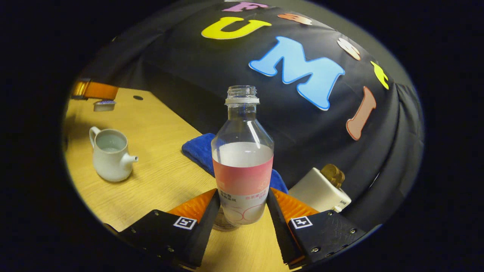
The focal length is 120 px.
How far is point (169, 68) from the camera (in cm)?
41.2
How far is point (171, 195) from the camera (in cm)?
16.3
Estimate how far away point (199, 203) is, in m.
0.096
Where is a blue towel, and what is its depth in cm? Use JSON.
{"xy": [197, 147], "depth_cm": 31.2}
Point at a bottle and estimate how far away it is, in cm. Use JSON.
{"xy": [242, 142], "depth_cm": 8.8}
